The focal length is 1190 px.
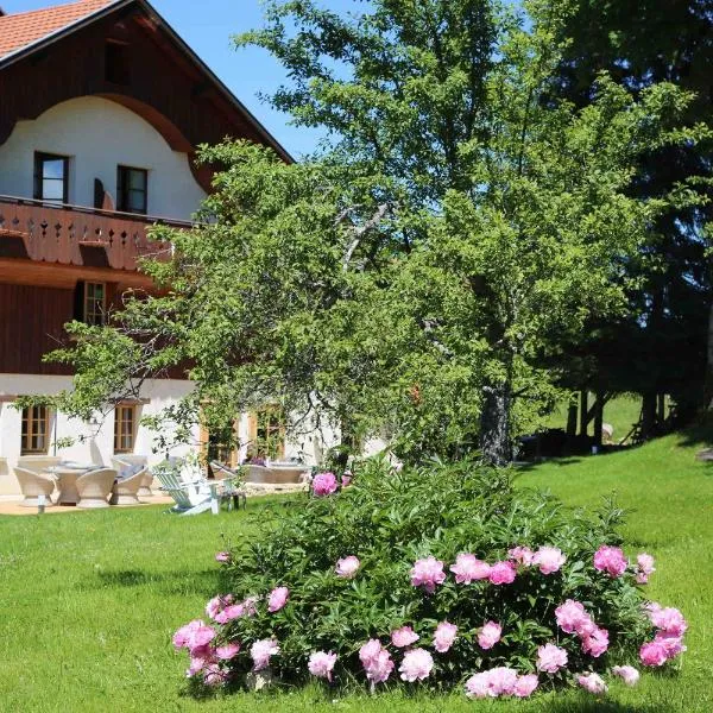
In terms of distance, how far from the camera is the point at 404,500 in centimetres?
745

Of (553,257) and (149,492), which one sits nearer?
(553,257)

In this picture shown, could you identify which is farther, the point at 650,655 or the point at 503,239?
the point at 503,239

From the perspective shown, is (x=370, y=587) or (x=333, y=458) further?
(x=333, y=458)

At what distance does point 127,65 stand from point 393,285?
22.4 m

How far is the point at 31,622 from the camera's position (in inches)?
395

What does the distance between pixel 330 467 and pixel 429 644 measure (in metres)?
2.15

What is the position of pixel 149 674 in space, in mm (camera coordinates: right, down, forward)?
(-1371, 2102, 7883)

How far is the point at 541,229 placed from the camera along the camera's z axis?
12.0 metres

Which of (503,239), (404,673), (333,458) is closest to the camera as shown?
(404,673)

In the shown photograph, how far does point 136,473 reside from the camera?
25.8m

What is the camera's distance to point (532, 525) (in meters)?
7.19

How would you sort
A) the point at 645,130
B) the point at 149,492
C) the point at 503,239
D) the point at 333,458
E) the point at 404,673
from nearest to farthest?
the point at 404,673 → the point at 333,458 → the point at 503,239 → the point at 645,130 → the point at 149,492

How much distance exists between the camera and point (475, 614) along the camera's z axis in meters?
6.88

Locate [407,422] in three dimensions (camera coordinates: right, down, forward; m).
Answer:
(0.43, 0.57, 10.27)

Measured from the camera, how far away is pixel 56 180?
3011cm

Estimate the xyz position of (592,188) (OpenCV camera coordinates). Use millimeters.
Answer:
(2571, -1833, 12992)

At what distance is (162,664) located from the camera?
8.16 metres

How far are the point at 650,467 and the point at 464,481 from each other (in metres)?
15.3

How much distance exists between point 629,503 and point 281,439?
805 cm

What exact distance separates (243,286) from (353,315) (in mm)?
1013

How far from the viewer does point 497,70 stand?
13555 millimetres

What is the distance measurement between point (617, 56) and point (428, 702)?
19.3 m
